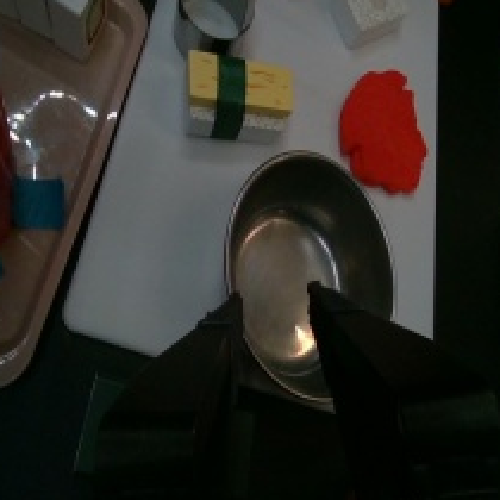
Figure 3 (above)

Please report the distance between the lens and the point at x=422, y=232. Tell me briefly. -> 322 mm.
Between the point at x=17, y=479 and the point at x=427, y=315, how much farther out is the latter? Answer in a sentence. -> The gap is 104 mm.
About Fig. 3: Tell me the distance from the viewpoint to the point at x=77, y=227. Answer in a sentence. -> The point at x=77, y=227 sits about 226 mm away.
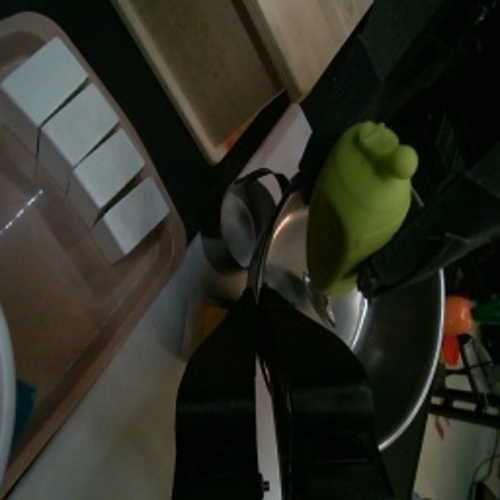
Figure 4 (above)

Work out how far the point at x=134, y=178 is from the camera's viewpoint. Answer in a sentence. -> The point at x=134, y=178 sits about 186 mm away.
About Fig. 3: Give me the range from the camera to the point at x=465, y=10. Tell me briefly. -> Close to 412 mm.
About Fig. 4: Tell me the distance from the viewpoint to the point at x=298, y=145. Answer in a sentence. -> Its depth is about 314 mm.
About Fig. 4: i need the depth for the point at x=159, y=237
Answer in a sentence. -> I'd estimate 220 mm.
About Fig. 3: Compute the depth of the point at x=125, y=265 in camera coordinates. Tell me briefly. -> About 239 mm.
